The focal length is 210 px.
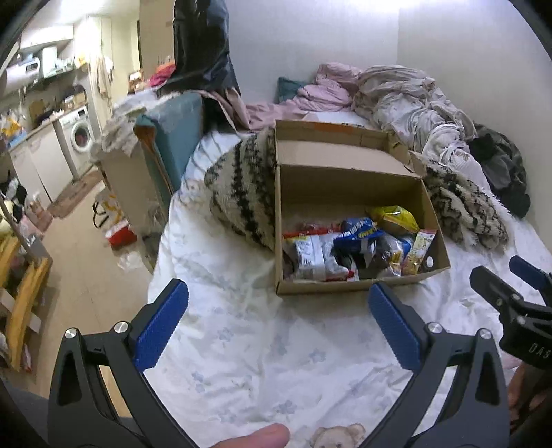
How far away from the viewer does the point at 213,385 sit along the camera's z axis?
20.5 centimetres

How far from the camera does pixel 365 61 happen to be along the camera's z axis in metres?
1.251

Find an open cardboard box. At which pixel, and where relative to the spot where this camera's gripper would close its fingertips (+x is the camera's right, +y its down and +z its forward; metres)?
(348, 187), offset (0.130, -0.095, 0.237)

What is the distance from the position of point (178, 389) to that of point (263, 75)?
68.68 inches

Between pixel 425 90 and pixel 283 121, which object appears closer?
pixel 283 121

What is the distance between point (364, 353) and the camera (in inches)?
9.52

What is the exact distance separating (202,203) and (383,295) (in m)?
0.466

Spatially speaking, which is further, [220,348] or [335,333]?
[335,333]

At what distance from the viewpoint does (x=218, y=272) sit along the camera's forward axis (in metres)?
0.341

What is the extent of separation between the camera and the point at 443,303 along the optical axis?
27.5 centimetres

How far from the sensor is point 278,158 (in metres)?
0.344

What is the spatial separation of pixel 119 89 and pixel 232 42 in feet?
7.609

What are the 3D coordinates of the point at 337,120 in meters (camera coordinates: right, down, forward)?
(0.354, -0.596, 1.120)

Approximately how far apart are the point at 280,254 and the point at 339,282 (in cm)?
8.0

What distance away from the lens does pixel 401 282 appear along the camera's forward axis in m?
0.280

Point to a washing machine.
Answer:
(78,137)

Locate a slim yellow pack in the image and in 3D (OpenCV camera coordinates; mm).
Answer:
[416, 251], at (225, 49, 289)

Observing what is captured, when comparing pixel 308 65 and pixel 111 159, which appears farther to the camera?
pixel 308 65

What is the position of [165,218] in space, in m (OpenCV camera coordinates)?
(-0.343, -0.007, 0.584)

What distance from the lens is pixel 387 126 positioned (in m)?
0.761
